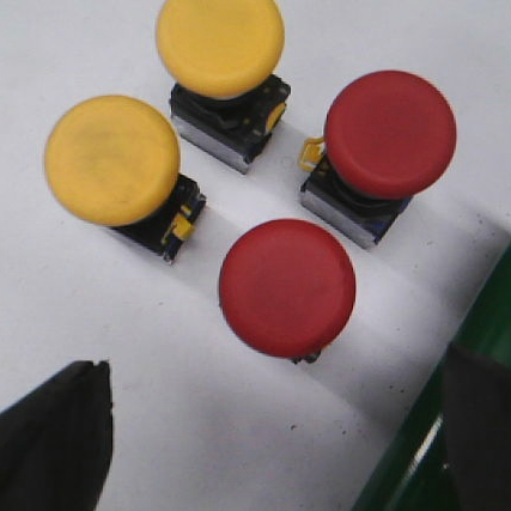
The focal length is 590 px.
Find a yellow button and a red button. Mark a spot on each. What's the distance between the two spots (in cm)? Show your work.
Yellow button: pixel (111, 158), depth ≈ 16.6 cm
Red button: pixel (287, 275), depth ≈ 16.1 cm
Difference across the image ≈ 5.9 cm
Depth difference = 16.6 − 16.1 = 0.5 cm
Distance = √(difference across the image² + depth difference²) = √(5.9² + 0.5²) = 5.9 cm
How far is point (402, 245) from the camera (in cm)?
24.1
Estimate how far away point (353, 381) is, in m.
0.23
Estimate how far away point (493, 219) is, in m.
0.24
